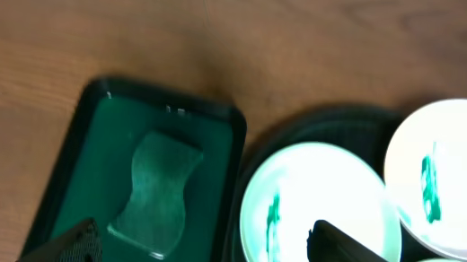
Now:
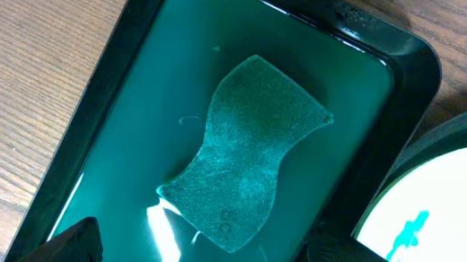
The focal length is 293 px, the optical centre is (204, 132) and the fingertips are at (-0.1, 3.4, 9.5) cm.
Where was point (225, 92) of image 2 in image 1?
[139, 155]
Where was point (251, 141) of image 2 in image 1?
[160, 180]
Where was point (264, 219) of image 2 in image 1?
[181, 226]
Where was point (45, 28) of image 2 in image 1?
[13, 148]
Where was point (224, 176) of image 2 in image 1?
[149, 205]
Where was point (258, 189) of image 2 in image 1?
[172, 208]
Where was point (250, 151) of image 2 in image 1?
[161, 186]
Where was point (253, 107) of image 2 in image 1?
[157, 160]
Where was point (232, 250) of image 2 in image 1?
[166, 253]
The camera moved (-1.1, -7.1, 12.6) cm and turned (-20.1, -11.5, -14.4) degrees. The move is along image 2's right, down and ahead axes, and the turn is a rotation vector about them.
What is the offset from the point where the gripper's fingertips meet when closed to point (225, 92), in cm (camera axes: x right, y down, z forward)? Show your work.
In image 1: (139, 155)
Lens distortion: small
Corrected for the turn = (139, 155) rotated by (20.1, 11.5, 14.4) degrees = (207, 42)
Disparity in y = 42 - 92 = -50 px
Pixels from centre = 42 - 132 = -90 px
Depth = (focal length * move down - pixels from centre * move ahead) / disparity = (293 * (-7.1) - (-90) * 12.6) / (-50) = (-2080.3 - (-1134)) / (-50) = -946.3 / (-50) = 18.9 cm
Right of the camera = (x - centre x) * depth / focal length = (225 - 204) * 18.9 / 293 = 1.4 cm
Down from the camera = (y - centre y) * depth / focal length = (92 - 132) * 18.9 / 293 = -2.6 cm
From the fingertips = (right, down, depth) - fingertips = (1.4, -2.6, 18.9) - (-0.1, 3.4, 9.5) = (1.5, -6.0, 9.4) cm
Would closing now pinch that exact spot? no
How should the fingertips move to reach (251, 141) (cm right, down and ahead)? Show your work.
In image 1: (160, 180)
Lens distortion: small
Corrected for the turn = (160, 180) rotated by (20.1, 11.5, 14.4) degrees = (222, 72)
Disparity in y = 72 - 141 = -69 px
Pixels from centre = 72 - 132 = -60 px
Depth = (focal length * move down - pixels from centre * move ahead) / disparity = (293 * (-7.1) - (-60) * 12.6) / (-69) = (-2080.3 - (-756)) / (-69) = -1324.3 / (-69) = 19.2 cm
Right of the camera = (x - centre x) * depth / focal length = (251 - 204) * 19.2 / 293 = 3.1 cm
Down from the camera = (y - centre y) * depth / focal length = (141 - 132) * 19.2 / 293 = 0.6 cm
From the fingertips = (right, down, depth) - fingertips = (3.1, 0.6, 19.2) - (-0.1, 3.4, 9.5) = (3.2, -2.8, 9.7) cm
Would closing now pinch that exact spot? no
